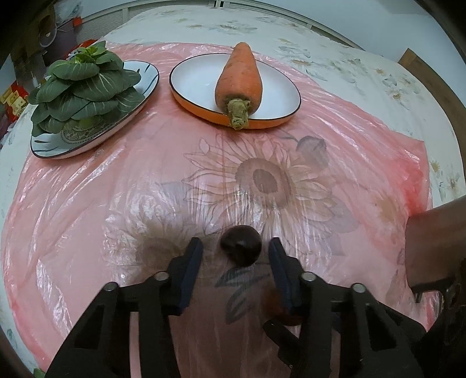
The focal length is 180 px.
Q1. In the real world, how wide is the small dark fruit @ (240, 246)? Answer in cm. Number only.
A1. 2.5

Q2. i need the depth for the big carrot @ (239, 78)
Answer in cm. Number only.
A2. 14.5

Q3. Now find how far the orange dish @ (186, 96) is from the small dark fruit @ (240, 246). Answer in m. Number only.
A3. 0.162

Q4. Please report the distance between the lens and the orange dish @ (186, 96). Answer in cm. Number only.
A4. 16.8

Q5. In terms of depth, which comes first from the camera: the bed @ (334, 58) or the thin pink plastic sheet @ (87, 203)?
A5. thin pink plastic sheet

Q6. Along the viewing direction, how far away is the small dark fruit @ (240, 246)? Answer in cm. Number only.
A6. 10.7

